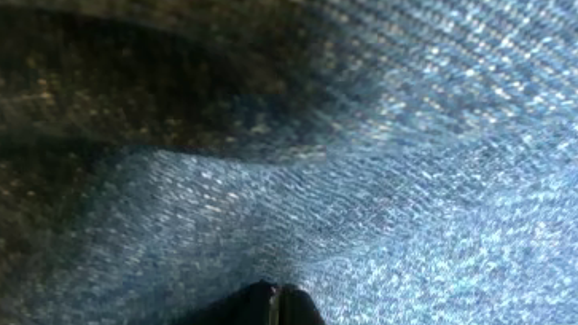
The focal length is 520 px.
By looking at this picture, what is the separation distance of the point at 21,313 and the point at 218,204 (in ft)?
0.11

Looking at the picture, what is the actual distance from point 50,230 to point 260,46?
41mm

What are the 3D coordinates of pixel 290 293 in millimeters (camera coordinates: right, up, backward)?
(0, -22, -88)

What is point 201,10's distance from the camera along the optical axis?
65 millimetres

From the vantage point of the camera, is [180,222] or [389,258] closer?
[180,222]

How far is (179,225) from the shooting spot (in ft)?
0.27

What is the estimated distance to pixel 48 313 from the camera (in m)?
0.08

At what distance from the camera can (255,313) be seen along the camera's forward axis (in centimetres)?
8.1

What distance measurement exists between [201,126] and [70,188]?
22 mm

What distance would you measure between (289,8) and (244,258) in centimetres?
4.5

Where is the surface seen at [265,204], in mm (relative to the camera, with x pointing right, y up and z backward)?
(-4, -7, -86)

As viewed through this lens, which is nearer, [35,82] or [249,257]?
[35,82]

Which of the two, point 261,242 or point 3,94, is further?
point 261,242

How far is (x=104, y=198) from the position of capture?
0.08m

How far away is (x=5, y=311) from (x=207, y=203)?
0.118 ft

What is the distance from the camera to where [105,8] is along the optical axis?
0.210 ft

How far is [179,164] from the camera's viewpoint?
79 mm

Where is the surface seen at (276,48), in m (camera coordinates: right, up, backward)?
(-0.002, 0.015, -0.069)

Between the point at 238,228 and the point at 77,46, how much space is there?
0.04m

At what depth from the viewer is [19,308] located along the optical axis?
0.265ft

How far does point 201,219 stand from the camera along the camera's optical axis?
0.08m
